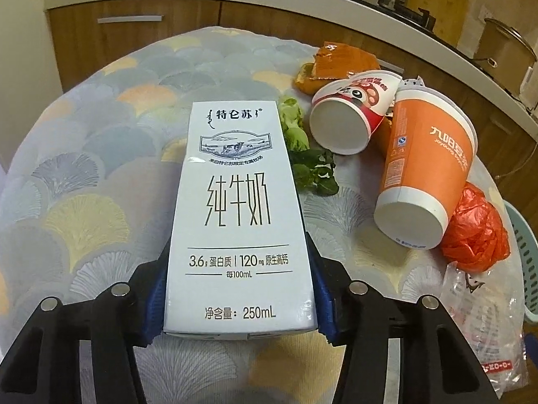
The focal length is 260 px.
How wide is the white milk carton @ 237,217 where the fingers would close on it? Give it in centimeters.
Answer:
Approximately 5.2 cm.
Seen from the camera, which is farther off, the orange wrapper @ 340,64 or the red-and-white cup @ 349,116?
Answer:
That would be the orange wrapper.
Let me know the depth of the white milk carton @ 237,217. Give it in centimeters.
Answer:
That's 10.1 cm.
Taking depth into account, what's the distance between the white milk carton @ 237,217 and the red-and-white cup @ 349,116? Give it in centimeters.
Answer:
Estimated: 12.0 cm.
